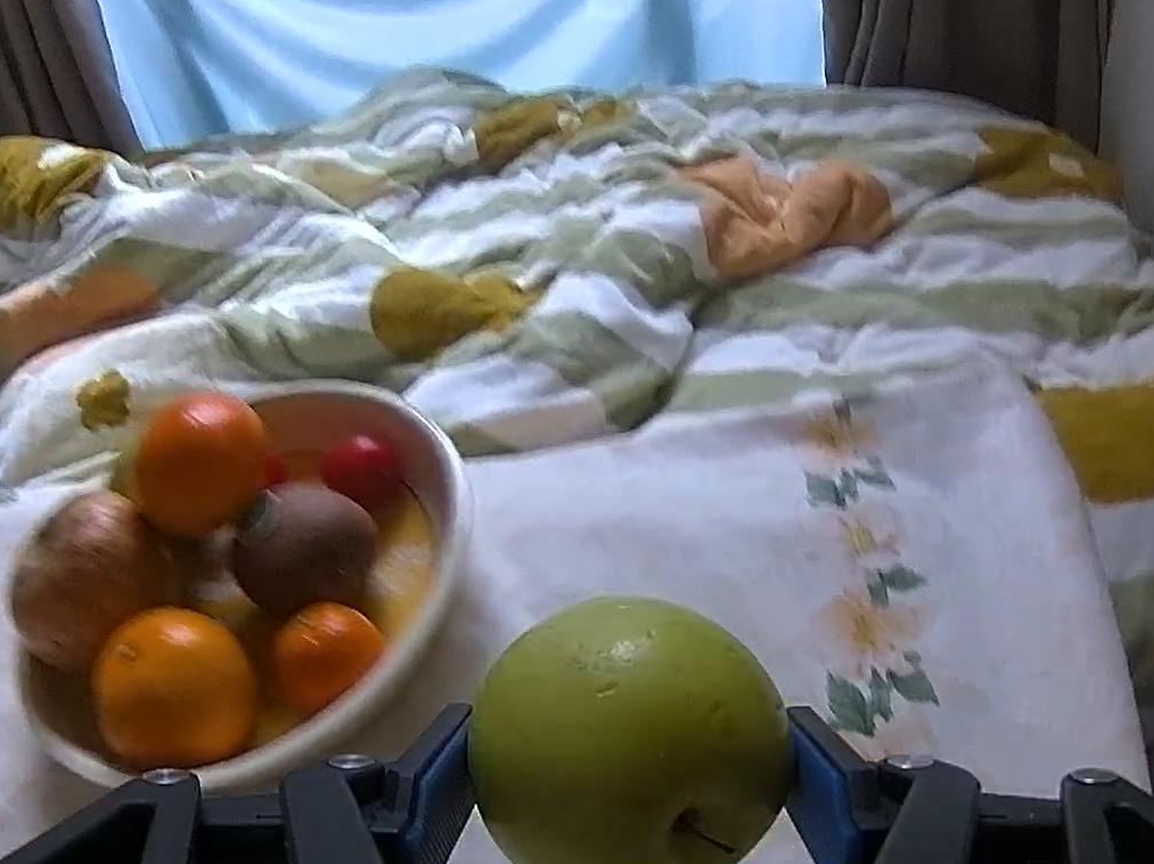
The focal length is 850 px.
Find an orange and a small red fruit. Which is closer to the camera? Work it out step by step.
Orange: at (171, 676), depth ≈ 23.5 cm
Small red fruit: at (361, 466), depth ≈ 32.6 cm
Depths: 23.5 < 32.6
Answer: orange
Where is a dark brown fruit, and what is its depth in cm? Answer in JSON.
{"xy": [304, 548], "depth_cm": 27.7}
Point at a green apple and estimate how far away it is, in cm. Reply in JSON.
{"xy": [633, 758], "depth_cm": 10.9}
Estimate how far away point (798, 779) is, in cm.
12.0
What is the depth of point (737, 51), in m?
1.297
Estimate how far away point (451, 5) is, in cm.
124.7
